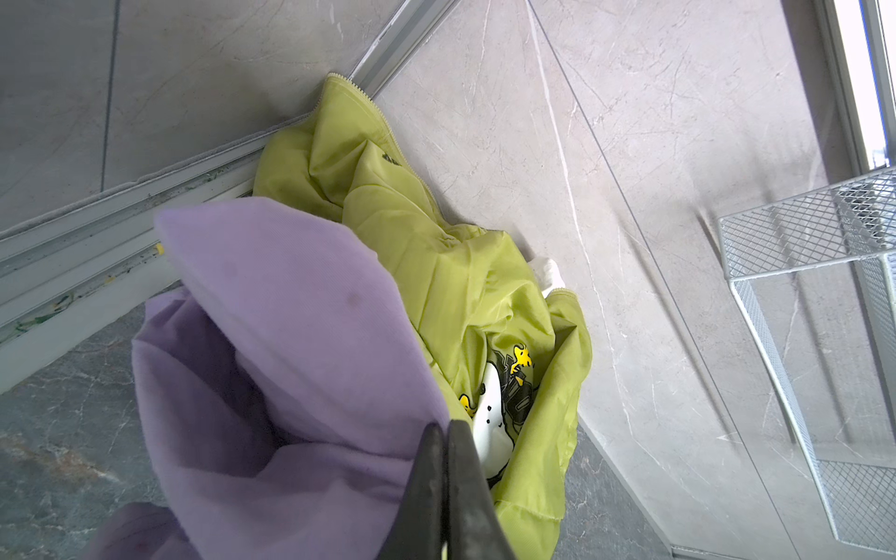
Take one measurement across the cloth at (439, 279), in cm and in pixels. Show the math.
True span ≈ 47.8 cm
Edge pixels: (315, 108), (569, 458)
Span in the image = √((569 - 315)² + (458 - 108)²) = 432 px
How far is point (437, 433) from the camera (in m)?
0.085
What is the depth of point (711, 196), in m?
0.351
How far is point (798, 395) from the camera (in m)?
0.441
